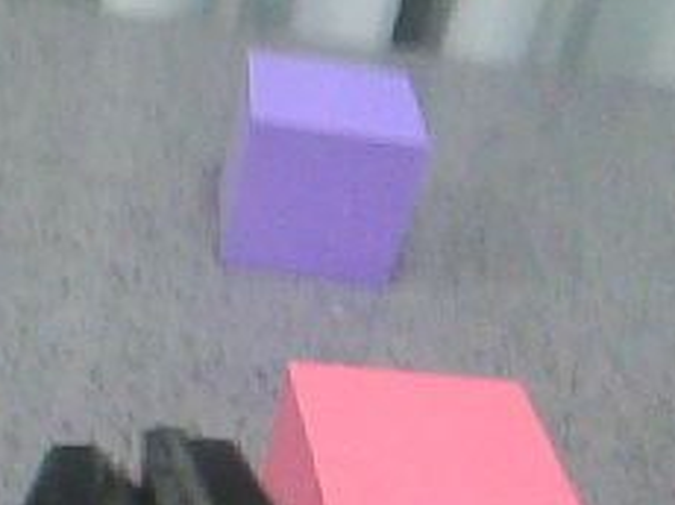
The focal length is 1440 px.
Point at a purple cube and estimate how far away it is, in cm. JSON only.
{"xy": [324, 171], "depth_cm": 48.5}
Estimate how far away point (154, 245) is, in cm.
50.8
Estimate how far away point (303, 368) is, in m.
0.350
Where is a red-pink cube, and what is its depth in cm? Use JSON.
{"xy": [421, 482], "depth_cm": 31.8}
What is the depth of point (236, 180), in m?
0.495
